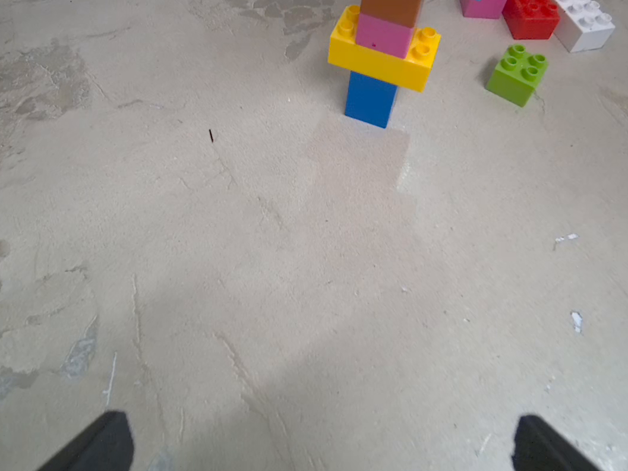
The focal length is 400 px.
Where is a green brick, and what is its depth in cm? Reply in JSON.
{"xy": [521, 68], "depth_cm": 29.1}
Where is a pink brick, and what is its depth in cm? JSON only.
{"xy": [387, 36], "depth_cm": 22.9}
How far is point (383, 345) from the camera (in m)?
0.206
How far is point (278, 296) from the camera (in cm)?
21.6
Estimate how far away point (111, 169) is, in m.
0.252
